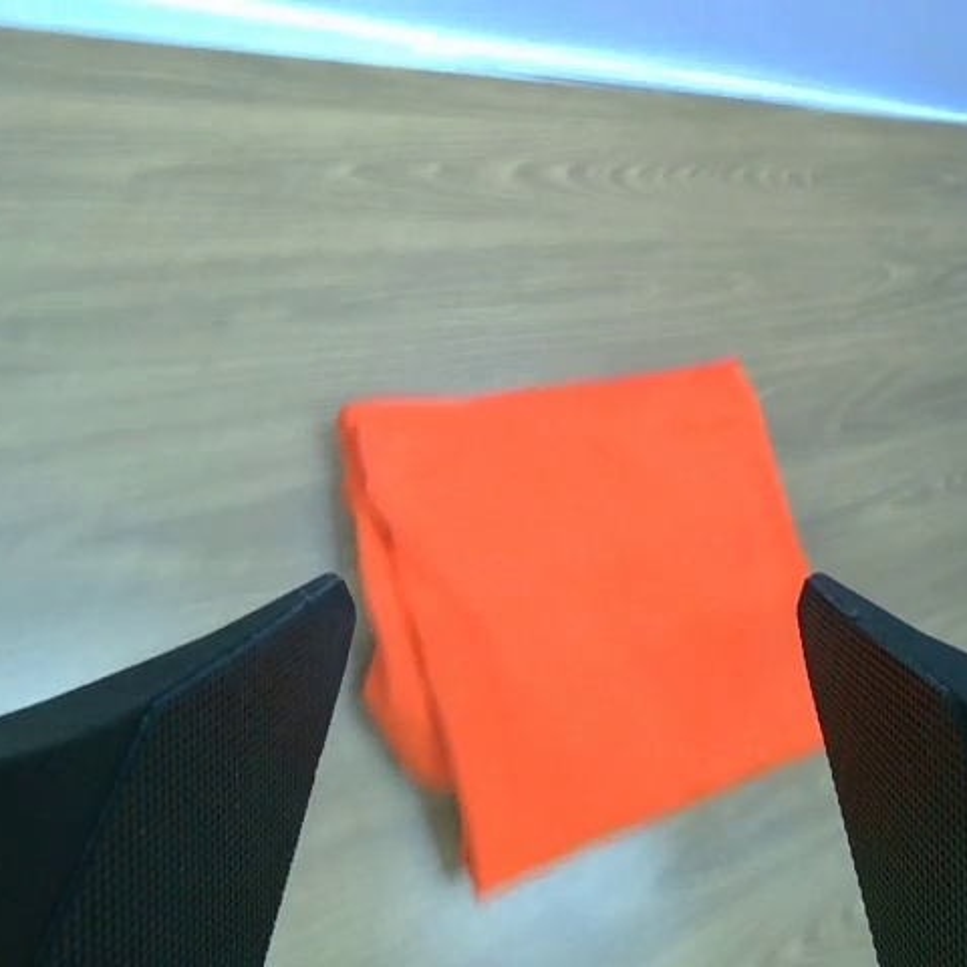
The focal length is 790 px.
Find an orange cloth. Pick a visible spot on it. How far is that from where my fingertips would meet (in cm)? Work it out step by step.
Where the fingertips would meet: at (569, 593), depth ≈ 14.9 cm
Orange cloth: at (583, 563), depth ≈ 37.8 cm
Ahead = object depth - fingertip depth = 37.8 - 14.9 = 22.9 cm
Right of the fingertips ≈ -0.3 cm
Down from the fingertips ≈ 1.5 cm
Total distance = √(ahead² + right² + down²) = √(22.9² + (-0.3)² + 1.5²) = 23.0 cm
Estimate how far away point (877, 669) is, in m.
0.107
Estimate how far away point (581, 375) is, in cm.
43.0
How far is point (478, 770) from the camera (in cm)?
32.5
